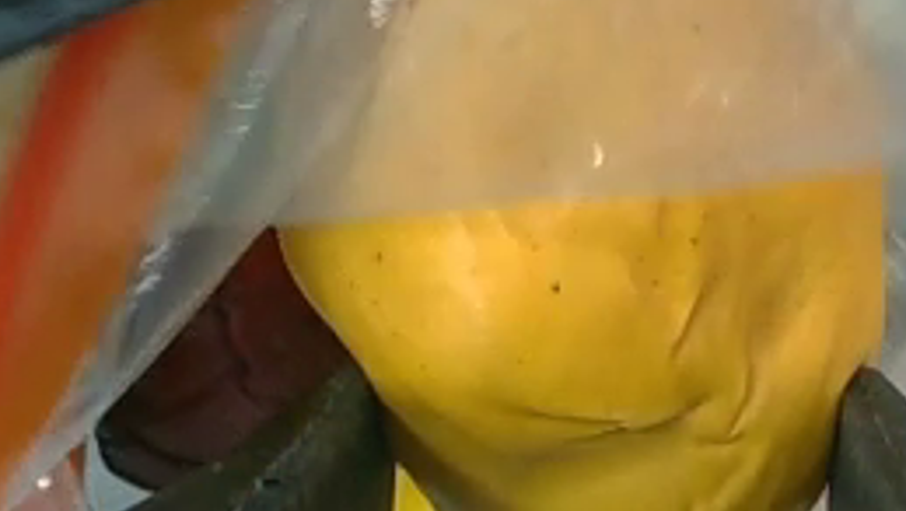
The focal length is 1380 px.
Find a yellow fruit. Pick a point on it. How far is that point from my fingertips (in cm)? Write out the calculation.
Where the fingertips would meet: at (606, 401), depth ≈ 14.9 cm
Yellow fruit: at (610, 369), depth ≈ 12.1 cm
Forward = object depth - fingertip depth = 12.1 - 14.9 = -2.8 cm
Right of the fingertips ≈ 0.1 cm
Down from the fingertips ≈ -0.6 cm
Total distance = sqrt(forward^2 + right^2 + down^2) = sqrt((-2.8)^2 + 0.1^2 + (-0.6)^2) = 2.9 cm
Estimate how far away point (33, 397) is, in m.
0.131
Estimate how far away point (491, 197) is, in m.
0.120
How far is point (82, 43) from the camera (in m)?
0.113
